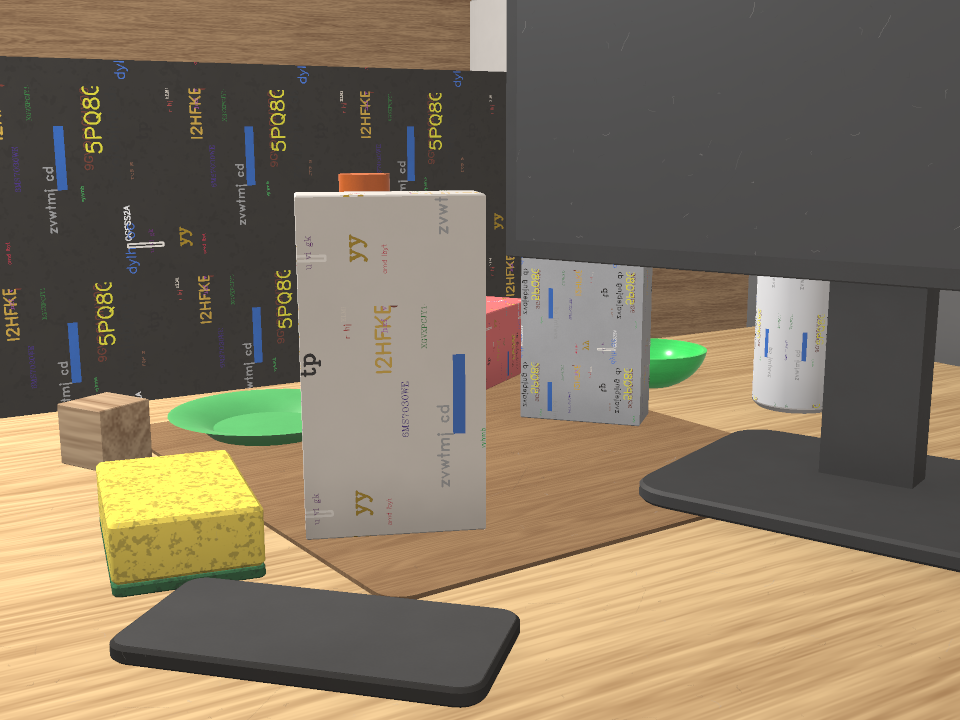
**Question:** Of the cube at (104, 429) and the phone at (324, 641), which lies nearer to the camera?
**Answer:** phone

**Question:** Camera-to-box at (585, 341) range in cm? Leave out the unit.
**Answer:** 82.4

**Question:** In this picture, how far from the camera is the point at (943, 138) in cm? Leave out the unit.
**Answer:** 59.6

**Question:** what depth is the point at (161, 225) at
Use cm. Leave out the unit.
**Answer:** 117.9

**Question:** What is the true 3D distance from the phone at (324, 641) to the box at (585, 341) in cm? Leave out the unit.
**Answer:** 40.9

